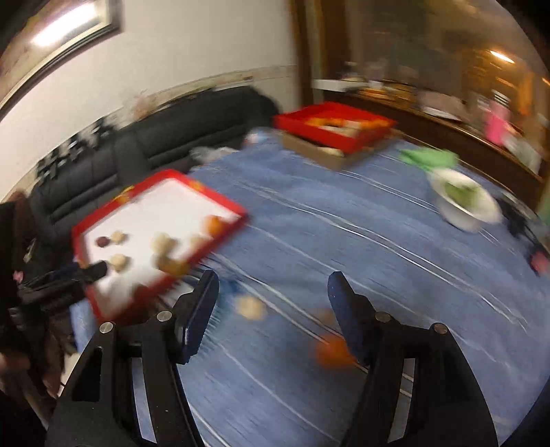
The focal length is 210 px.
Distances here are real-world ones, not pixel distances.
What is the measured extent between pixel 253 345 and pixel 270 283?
0.252ft

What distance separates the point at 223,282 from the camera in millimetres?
244

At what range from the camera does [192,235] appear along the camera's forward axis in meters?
0.307

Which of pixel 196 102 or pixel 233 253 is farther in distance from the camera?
pixel 196 102

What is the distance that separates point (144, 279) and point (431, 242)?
41.6cm

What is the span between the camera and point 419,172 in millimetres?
394

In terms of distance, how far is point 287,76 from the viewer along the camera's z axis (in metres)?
1.353

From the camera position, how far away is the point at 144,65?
2.808ft

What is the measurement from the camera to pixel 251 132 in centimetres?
102.5

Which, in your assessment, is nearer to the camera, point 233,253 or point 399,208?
point 233,253

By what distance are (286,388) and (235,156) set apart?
1.606 feet

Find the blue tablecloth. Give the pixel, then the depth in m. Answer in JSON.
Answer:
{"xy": [361, 240], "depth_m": 0.273}

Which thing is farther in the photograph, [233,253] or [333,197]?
[333,197]

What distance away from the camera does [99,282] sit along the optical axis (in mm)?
239

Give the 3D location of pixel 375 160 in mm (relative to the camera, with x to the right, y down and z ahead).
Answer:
(246, -152, 445)

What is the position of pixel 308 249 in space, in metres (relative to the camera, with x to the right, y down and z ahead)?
(0.047, 0.033, 0.274)

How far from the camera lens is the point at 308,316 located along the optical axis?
0.205m

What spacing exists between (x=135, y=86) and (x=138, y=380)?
1.470m
